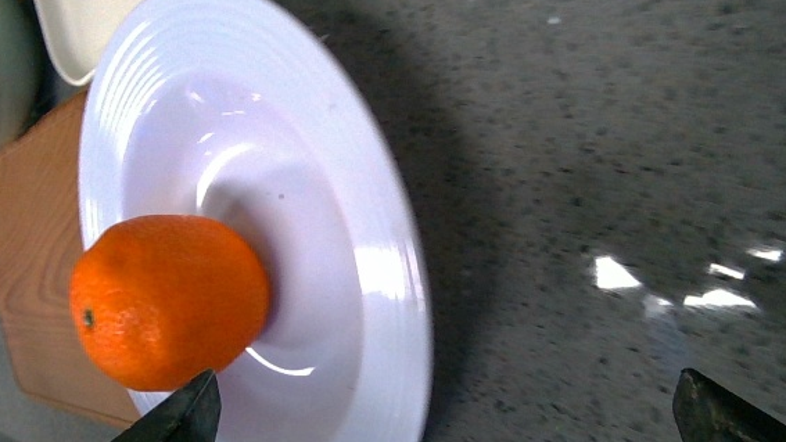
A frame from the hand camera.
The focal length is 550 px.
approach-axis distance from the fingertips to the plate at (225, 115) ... 14.3 cm.
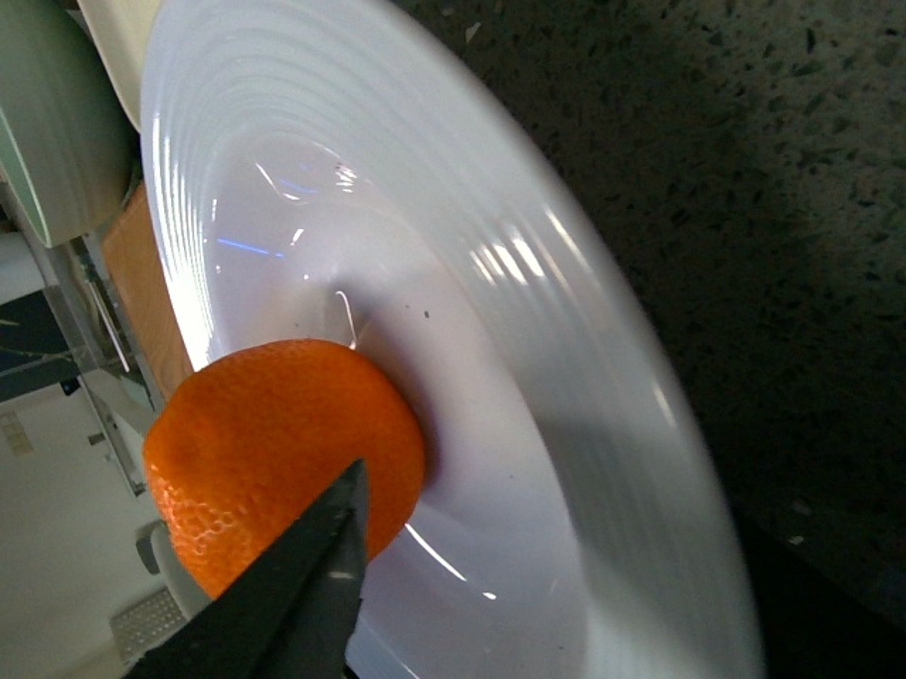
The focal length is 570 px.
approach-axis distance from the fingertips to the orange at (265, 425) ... 2.9 cm.
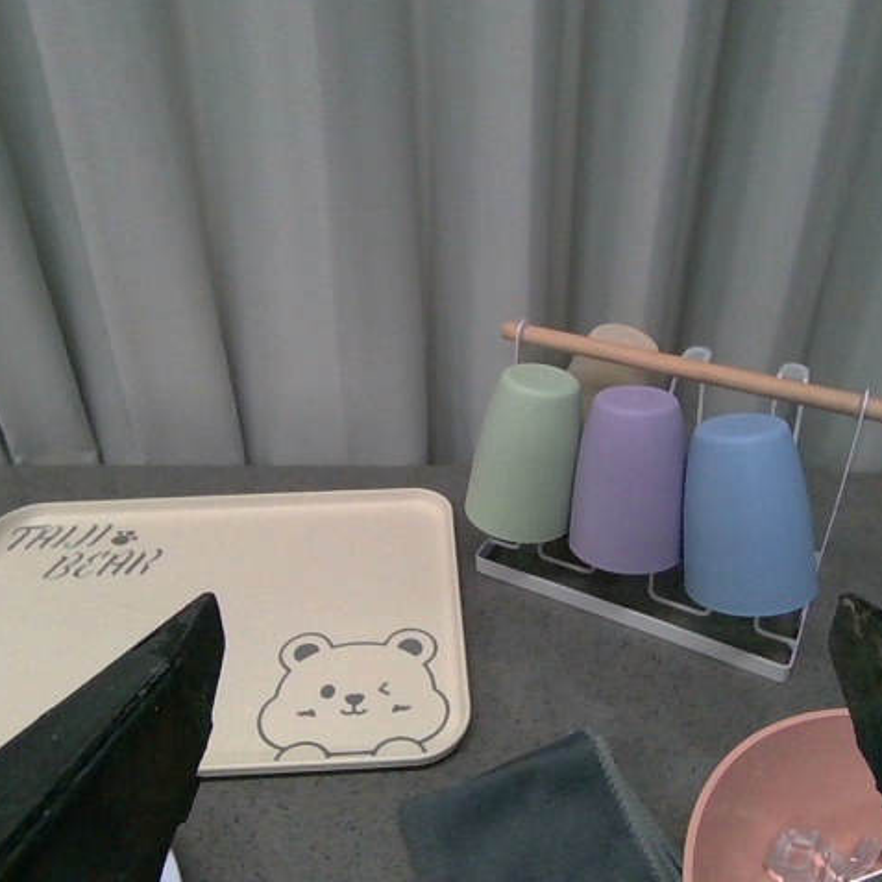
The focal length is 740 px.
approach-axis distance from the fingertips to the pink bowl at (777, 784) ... 13.4 cm.
